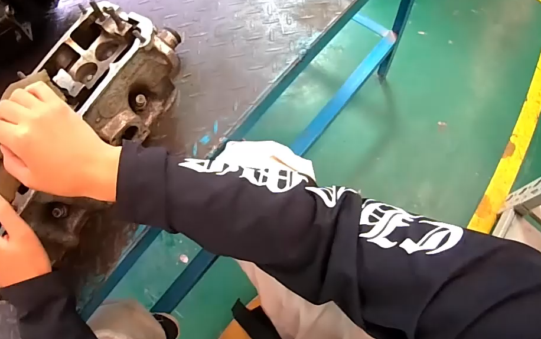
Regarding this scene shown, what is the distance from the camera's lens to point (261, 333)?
1.860 ft

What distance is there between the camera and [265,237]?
0.313m

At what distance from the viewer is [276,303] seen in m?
0.414

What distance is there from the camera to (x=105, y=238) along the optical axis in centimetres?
43.9

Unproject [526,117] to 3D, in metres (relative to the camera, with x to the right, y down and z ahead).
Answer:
(1.002, -0.198, 1.157)

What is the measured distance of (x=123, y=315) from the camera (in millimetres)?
607

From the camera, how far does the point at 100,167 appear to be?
29.7 centimetres

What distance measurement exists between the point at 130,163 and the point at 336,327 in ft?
0.959

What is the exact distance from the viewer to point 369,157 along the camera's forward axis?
1.170 metres

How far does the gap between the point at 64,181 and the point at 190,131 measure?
0.708 feet

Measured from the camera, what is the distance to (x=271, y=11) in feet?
1.752

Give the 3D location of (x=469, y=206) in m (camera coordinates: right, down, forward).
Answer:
(0.667, 0.127, 1.086)

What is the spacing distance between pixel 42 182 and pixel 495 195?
4.103 ft

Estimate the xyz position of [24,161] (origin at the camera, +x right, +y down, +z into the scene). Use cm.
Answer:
(-21.6, -0.7, 26.6)

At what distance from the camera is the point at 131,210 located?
30.2 cm

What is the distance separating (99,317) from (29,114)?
15.20 inches
